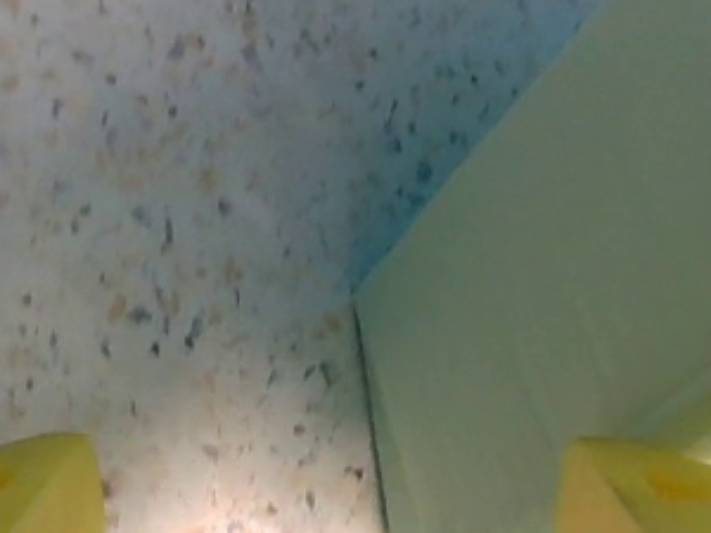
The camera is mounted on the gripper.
### The spot at 446,392 — depth? Tell me briefly.
Roughly 4.9 inches from the viewpoint.

### Tell me which of the spot at 453,69 and the spot at 619,505 is more distant from the lens. Tell me briefly.
My answer is the spot at 453,69.

### I'm trying to tell which is farther from the camera, the spot at 605,498 or the spot at 297,112. Tell me briefly.
The spot at 297,112 is the more distant one.

### Estimate depth: the spot at 74,491. Tell me briefly.
Somewhere near 3.5 inches.

